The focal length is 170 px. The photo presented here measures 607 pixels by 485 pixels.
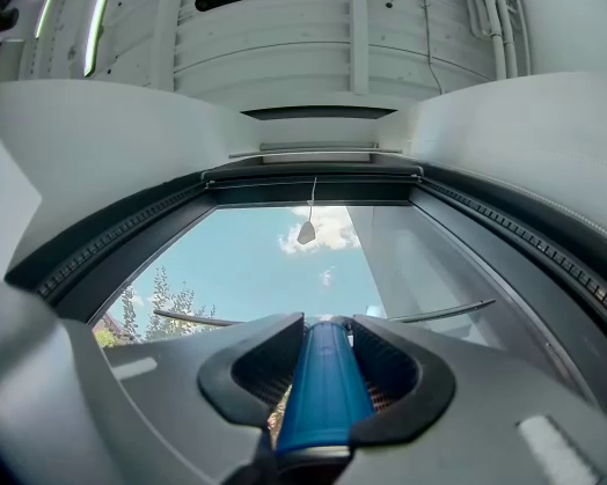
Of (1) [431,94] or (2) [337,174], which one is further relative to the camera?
(1) [431,94]

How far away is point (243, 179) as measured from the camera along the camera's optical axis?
19.31 inches

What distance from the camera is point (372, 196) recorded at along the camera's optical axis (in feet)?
1.609

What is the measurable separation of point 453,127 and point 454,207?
255 millimetres

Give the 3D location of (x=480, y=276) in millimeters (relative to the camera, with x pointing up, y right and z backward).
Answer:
(-70, 324, -228)

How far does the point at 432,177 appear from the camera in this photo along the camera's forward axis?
0.403 meters

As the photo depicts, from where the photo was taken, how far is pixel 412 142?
1.790 feet

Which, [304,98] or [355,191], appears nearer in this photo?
[355,191]

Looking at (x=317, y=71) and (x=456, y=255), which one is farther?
(x=317, y=71)

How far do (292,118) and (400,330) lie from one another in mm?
1250

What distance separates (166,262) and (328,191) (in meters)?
0.453

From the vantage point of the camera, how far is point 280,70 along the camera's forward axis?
3.374ft

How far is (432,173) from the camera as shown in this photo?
1.337 feet

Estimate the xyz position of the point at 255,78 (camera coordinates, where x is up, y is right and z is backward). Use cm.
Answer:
(130.8, -43.6, -107.3)

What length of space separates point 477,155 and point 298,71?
1454mm

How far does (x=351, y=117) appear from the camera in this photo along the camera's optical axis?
103.5cm

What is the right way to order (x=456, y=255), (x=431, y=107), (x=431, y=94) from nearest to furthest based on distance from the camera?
(x=456, y=255) < (x=431, y=107) < (x=431, y=94)

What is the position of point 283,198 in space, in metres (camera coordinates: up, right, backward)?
(0.131, -0.062, -0.516)

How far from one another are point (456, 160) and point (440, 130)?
0.128 meters

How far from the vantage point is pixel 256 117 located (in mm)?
1102

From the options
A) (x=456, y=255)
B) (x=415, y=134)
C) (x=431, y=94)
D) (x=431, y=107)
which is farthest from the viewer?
(x=431, y=94)

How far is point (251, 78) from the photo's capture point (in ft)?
3.525

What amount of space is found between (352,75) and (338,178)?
44.01 inches
